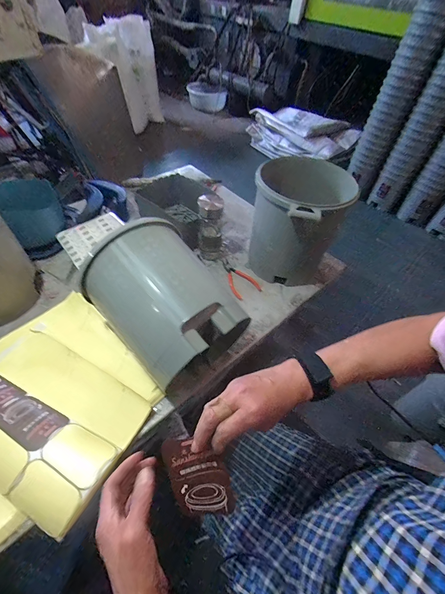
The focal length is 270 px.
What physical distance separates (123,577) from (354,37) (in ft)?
9.254

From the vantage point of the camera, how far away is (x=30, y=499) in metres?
0.410

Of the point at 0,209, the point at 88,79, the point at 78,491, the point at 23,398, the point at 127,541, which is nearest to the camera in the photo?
the point at 127,541

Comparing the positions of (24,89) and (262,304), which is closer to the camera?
(262,304)

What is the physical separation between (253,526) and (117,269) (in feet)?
1.583

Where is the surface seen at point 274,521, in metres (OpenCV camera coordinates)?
(0.084, 0.364, 0.439)

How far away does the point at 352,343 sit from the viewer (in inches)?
13.29

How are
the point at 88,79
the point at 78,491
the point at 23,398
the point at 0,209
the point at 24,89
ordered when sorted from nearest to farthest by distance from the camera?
the point at 78,491, the point at 23,398, the point at 0,209, the point at 24,89, the point at 88,79

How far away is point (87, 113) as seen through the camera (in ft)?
5.095

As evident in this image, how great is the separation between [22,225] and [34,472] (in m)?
0.628

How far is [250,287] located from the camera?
753 millimetres

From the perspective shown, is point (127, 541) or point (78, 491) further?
point (78, 491)

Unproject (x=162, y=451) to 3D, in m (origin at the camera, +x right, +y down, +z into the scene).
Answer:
(-0.115, 0.294, 0.515)

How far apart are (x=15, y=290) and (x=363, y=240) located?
79.9cm

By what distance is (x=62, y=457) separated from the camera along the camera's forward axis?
447 millimetres

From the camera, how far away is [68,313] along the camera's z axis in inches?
24.90

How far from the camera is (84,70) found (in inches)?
55.03

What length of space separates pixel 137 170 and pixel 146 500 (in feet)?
6.345

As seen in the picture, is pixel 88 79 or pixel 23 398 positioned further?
pixel 88 79

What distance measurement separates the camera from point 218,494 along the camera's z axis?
12.43 inches

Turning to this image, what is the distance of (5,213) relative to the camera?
0.719m

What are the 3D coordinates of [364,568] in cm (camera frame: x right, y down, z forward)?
(11.8, 22.6, 22.6)

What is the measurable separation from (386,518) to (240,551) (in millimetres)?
298
